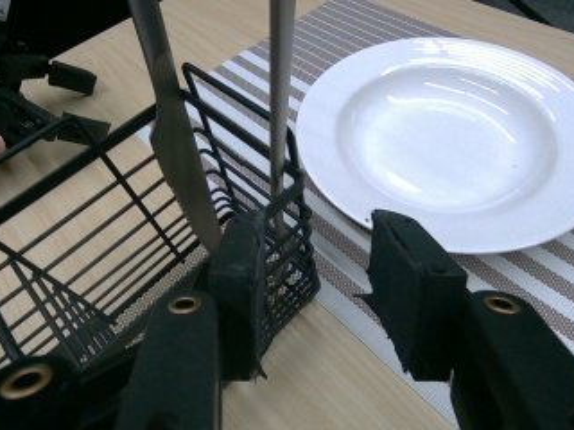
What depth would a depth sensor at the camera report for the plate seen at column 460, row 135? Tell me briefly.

About 30.4 cm from the camera.

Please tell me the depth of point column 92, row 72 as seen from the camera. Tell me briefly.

Maybe 42.1 cm.

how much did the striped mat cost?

i can't tell what the mat cost from a photo.

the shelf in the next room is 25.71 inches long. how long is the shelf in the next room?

the shelf in the next room is 25.71 inches long.

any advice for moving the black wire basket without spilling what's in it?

keep it upright and level

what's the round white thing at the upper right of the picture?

it's a shiny white plate.

